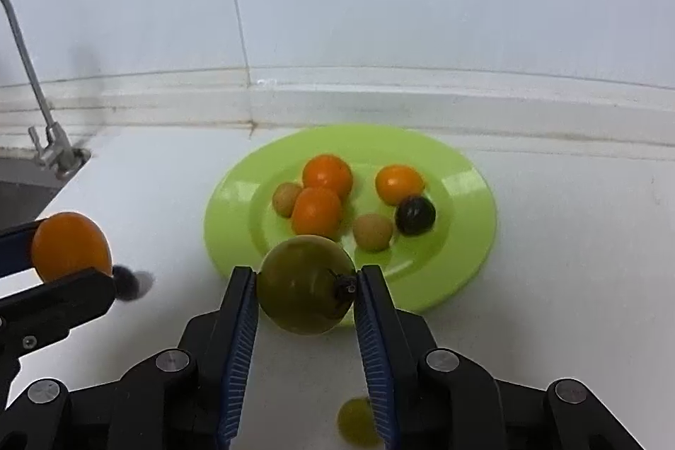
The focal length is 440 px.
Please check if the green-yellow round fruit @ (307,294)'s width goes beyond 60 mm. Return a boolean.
false
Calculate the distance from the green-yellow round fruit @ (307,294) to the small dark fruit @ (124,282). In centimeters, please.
22.2 cm
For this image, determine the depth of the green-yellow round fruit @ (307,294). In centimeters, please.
10.7 cm
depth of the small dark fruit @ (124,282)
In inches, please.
11.0 in
